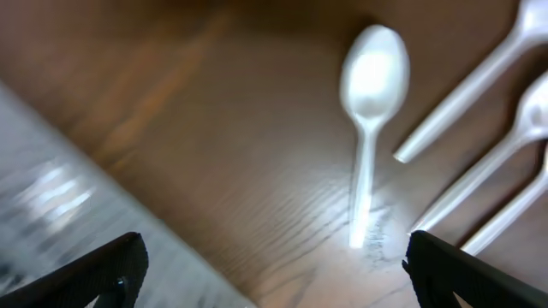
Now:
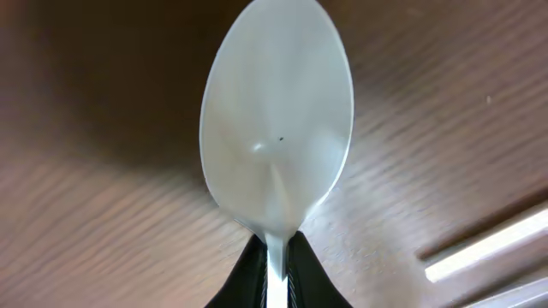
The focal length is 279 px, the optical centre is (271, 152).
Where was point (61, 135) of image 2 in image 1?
[210, 101]
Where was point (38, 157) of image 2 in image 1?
[201, 113]
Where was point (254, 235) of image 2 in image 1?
on the gripper
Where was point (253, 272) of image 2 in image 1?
on the gripper
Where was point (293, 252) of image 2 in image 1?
on the gripper
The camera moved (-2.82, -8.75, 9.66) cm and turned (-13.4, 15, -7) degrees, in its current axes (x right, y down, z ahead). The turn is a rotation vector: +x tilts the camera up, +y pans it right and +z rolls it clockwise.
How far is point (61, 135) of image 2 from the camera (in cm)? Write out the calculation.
Same point in image 1: (210, 101)
Lens distortion: small
Without the rotation = (210, 101) rotated by (13.4, -15, 7) degrees = (130, 6)
Disparity in y = 6 − 135 = -129 px
Pixels from centre = 6 − 152 = -146 px
Depth = (focal length × move down − pixels from centre × move ahead) ÷ disparity = (279 × (-8.75) − (-146) × 9.66) ÷ (-129) = (-2441.25 − (-1410.36)) ÷ (-129) = -1030.89 ÷ (-129) = 8.0 cm
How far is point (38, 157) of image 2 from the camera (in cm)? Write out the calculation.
Same point in image 1: (201, 113)
Lens distortion: small
Without the rotation = (201, 113) rotated by (13.4, -15, 7) degrees = (118, 19)
Disparity in y = 19 − 157 = -138 px
Pixels from centre = 19 − 152 = -133 px
Depth = (focal length × move down − pixels from centre × move ahead) ÷ disparity = (279 × (-8.75) − (-133) × 9.66) ÷ (-138) = (-2441.25 − (-1284.78)) ÷ (-138) = -1156.47 ÷ (-138) = 8.4 cm
